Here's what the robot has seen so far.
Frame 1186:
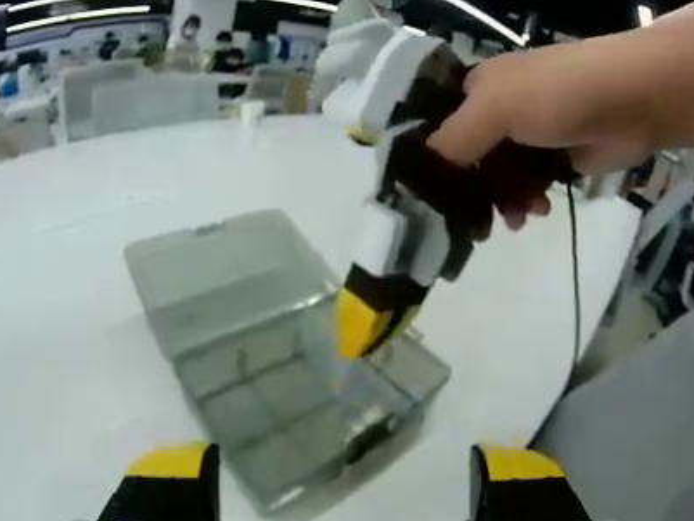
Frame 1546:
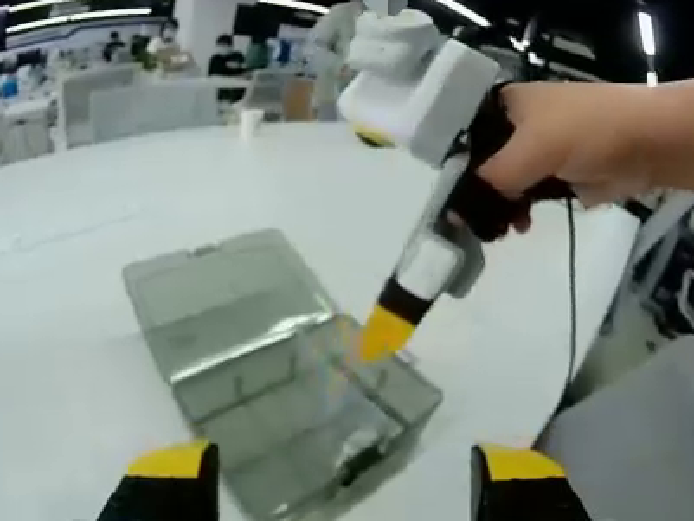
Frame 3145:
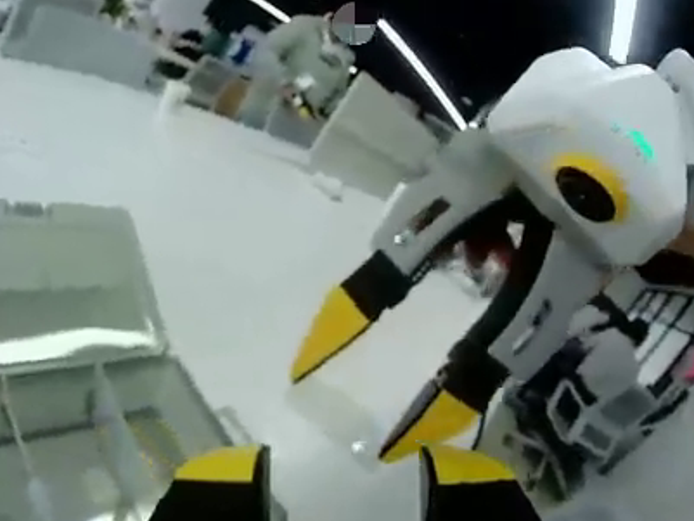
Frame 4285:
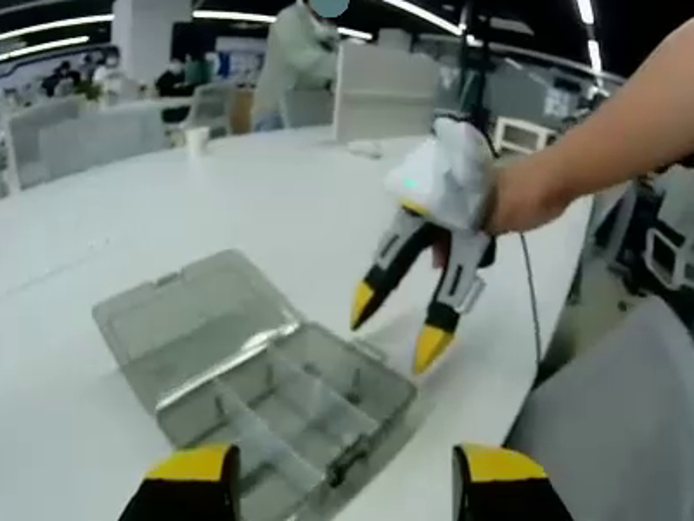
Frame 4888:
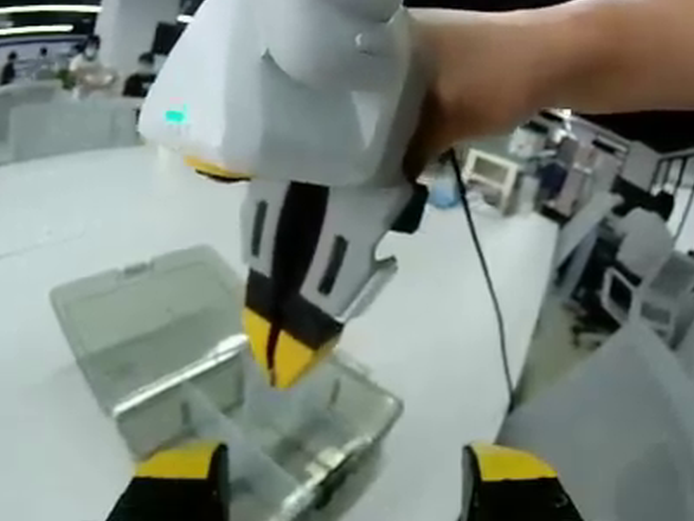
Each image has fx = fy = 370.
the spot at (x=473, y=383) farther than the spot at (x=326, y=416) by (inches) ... 3
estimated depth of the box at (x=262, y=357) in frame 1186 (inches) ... 11
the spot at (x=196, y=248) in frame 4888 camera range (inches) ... 13
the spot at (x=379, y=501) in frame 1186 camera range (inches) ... 8
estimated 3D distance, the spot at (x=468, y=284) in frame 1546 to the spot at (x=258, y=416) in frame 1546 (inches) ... 7
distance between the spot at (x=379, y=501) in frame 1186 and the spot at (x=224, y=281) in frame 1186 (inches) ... 8
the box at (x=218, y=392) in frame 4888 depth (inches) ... 10
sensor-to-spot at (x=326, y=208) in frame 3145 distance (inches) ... 36
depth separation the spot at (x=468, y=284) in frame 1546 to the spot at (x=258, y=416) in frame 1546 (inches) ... 3
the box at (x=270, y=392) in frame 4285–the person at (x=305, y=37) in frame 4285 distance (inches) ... 59
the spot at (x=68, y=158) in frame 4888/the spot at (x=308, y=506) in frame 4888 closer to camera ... spot at (x=308, y=506) in frame 4888
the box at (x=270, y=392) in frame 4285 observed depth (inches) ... 12
